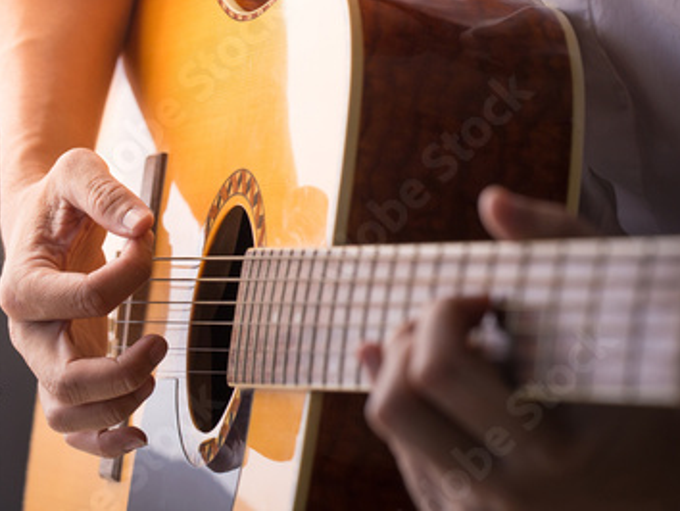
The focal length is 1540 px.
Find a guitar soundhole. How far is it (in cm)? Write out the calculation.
Location: (216, 321)
Edge pixels: (200, 429), (233, 208)
Size in the image = √((233 - 200)² + (429 - 208)²) = 223 px
Actual size ≈ 11.1 cm
Distance = focal length × actual size / size in the image = 1540 × 11.1 / 223 = 76.7 cm
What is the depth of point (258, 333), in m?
0.68
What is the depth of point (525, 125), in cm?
71.0
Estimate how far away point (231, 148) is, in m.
0.79
